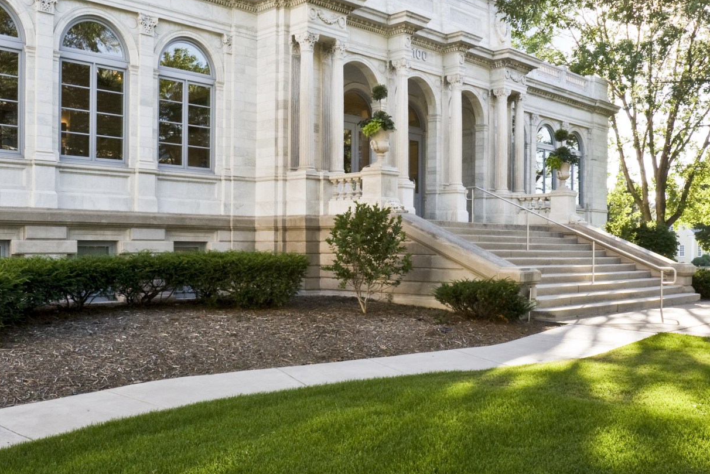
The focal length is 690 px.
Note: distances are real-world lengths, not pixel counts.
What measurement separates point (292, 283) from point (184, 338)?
410 cm

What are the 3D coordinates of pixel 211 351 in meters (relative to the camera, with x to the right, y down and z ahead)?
(-2.00, 1.60, 9.35)

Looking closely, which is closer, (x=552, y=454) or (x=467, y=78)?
(x=552, y=454)

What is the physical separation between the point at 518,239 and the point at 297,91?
722 centimetres

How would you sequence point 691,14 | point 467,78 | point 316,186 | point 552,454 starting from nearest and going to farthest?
point 552,454, point 691,14, point 316,186, point 467,78

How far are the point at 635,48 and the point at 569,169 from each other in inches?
192

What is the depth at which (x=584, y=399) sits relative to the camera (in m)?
6.47

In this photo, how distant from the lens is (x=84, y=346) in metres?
9.06

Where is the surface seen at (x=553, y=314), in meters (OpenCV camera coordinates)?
(3.92, 1.55, 13.71)

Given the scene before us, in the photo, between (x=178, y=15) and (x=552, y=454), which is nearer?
(x=552, y=454)

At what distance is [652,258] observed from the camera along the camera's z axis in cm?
2018

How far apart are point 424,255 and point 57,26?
9573 mm

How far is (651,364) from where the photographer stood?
8.68 meters

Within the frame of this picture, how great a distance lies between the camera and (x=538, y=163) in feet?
94.5

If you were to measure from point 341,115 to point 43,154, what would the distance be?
25.4ft

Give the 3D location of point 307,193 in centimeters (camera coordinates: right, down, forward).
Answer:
(-125, -110, 1760)

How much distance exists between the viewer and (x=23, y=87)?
14.5m

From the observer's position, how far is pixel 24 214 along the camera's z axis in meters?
14.0

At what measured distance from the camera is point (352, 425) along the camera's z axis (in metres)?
5.59

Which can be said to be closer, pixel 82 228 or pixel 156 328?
pixel 156 328

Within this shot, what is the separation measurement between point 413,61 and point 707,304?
11.0 meters

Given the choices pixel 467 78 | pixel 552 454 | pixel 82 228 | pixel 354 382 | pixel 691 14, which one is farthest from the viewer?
pixel 467 78

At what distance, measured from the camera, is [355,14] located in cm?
1966
